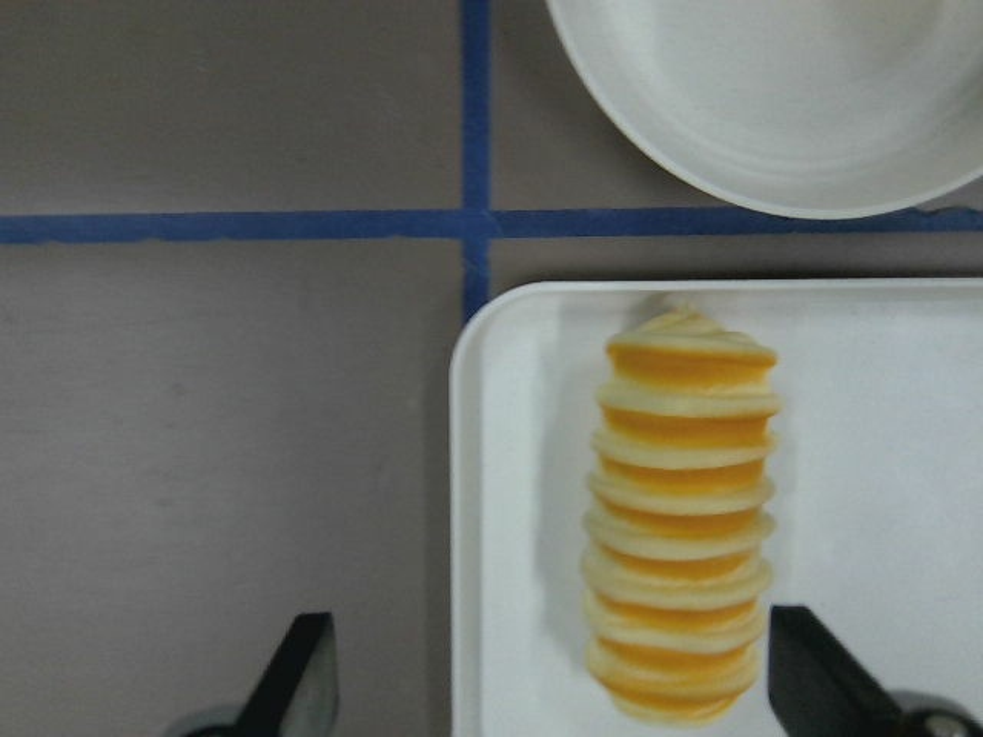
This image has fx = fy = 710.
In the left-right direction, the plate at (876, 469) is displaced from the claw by 5.1 in to the right.
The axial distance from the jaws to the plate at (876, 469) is 4.2 in.
